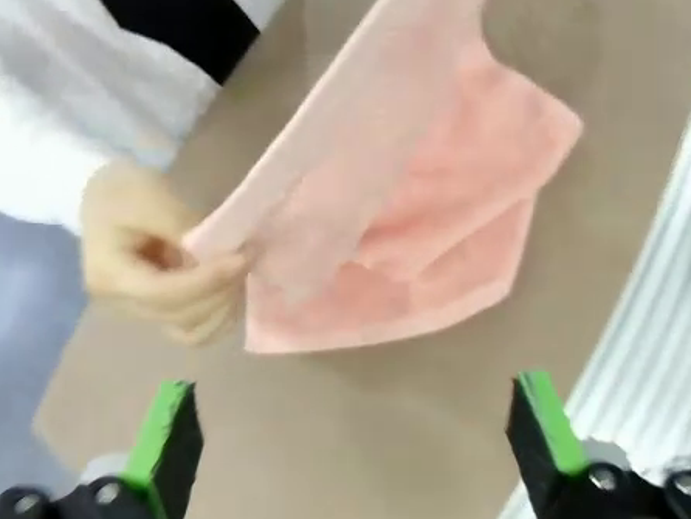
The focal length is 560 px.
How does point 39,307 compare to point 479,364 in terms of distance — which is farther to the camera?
point 39,307

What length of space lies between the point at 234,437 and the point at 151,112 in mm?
436

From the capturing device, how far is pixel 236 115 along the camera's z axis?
0.744 m

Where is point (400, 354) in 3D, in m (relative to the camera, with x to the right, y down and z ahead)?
(0.059, 0.103, 0.603)

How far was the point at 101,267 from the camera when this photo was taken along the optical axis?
0.320m

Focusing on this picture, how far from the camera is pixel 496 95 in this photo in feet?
1.990

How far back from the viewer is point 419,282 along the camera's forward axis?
610 mm

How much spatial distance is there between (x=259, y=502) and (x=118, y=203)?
422mm

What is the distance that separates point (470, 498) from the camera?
0.543 m

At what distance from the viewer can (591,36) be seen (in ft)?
2.072

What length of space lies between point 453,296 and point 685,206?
0.378m

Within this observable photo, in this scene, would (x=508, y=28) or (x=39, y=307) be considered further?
(x=39, y=307)

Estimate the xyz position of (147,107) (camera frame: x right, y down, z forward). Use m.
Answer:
(-0.266, -0.201, 0.701)

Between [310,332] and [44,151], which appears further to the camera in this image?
[310,332]

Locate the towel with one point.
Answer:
(406, 161)

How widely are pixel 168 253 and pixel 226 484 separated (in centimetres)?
39.4

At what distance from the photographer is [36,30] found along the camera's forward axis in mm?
521

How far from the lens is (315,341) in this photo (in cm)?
63.2
